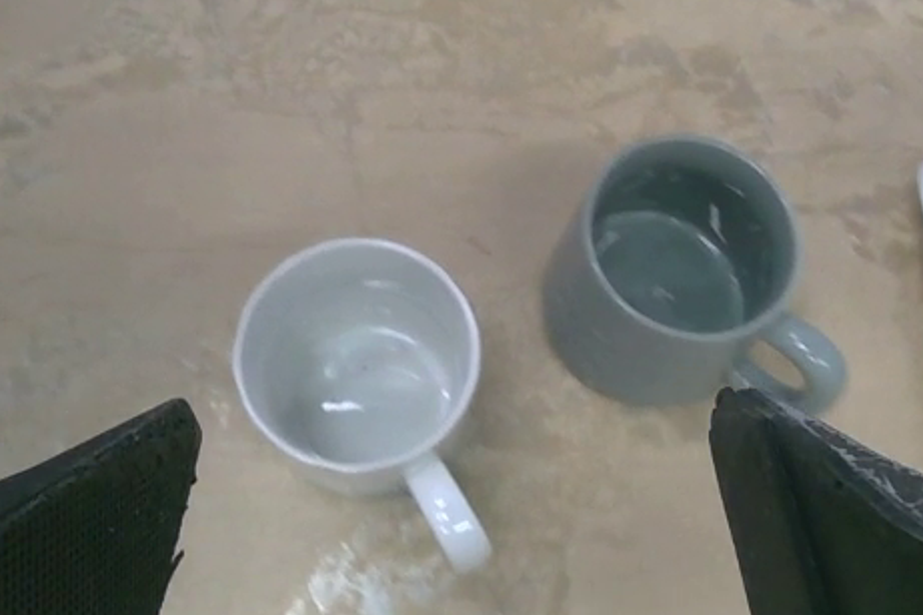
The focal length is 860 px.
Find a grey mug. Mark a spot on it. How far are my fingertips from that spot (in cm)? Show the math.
Where the fingertips would meet: pixel (468, 408), depth ≈ 14.8 cm
Grey mug: pixel (673, 265), depth ≈ 42.2 cm
Forward = object depth - fingertip depth = 42.2 - 14.8 = 27.4 cm
Right of the fingertips ≈ 8.6 cm
Down from the fingertips ≈ -2.4 cm
Distance = √(forward² + right² + down²) = √(27.4² + 8.6² + (-2.4)²) = 28.8 cm
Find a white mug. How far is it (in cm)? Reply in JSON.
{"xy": [355, 335], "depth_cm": 39.2}
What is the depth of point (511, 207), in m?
0.43
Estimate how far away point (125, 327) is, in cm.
39.3
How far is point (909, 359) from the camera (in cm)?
42.1
